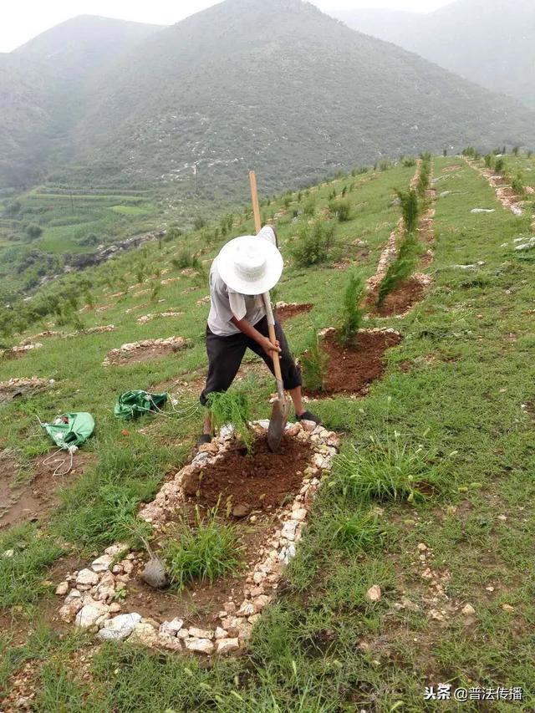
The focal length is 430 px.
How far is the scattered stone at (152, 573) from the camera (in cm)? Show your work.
Edges: (155, 557), (155, 589)
Actual size ≈ 21.3 cm
Size in pixels = 589 − 557 = 32 px
Depth = focal length × actual size ÷ size in pixels = 430 × 21.3 ÷ 32 = 286.2 cm
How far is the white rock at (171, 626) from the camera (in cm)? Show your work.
Edges: (159, 626), (182, 626)
Actual size ≈ 13.7 cm
Size in pixels = 182 − 159 = 23 px
Depth = focal length × actual size ÷ size in pixels = 430 × 13.7 ÷ 23 = 256.1 cm
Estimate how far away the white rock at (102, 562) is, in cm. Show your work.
Edges: (93, 570), (112, 558)
Actual size ≈ 16.6 cm
Size in pixels = √((112 − 93)² + (570 − 558)²) = 22 px
Depth = focal length × actual size ÷ size in pixels = 430 × 16.6 ÷ 22 = 324.5 cm
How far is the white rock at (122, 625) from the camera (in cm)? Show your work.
Edges: (98, 636), (141, 617)
Actual size ≈ 28.5 cm
Size in pixels = √((141 − 98)² + (636 − 617)²) = 47 px
Depth = focal length × actual size ÷ size in pixels = 430 × 28.5 ÷ 47 = 260.7 cm
